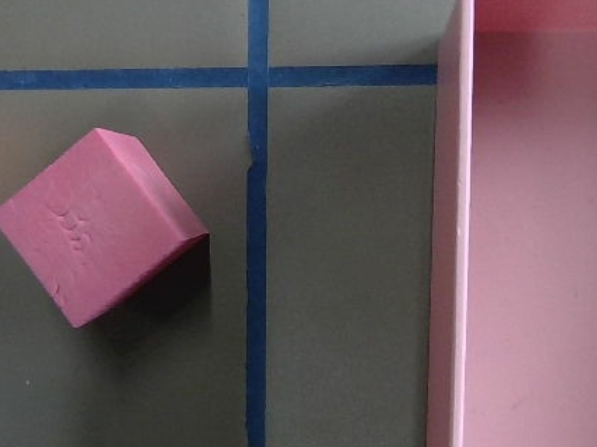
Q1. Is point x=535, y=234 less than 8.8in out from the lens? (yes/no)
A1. No

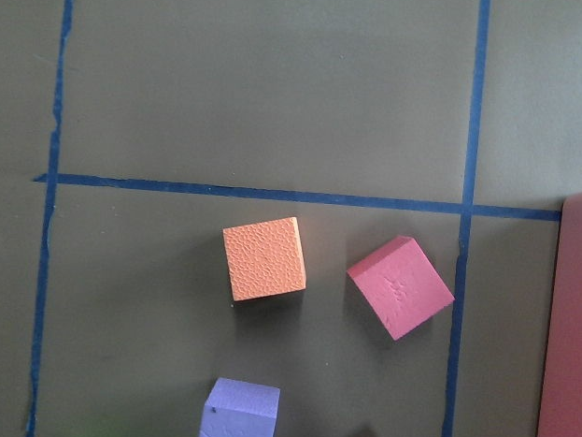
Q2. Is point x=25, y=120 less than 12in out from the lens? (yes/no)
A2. No

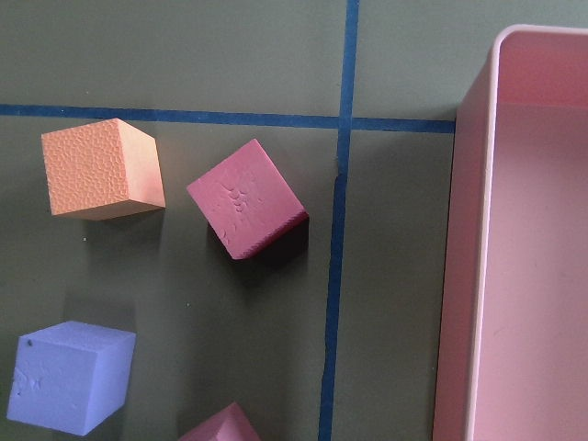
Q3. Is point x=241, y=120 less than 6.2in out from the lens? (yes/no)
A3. No

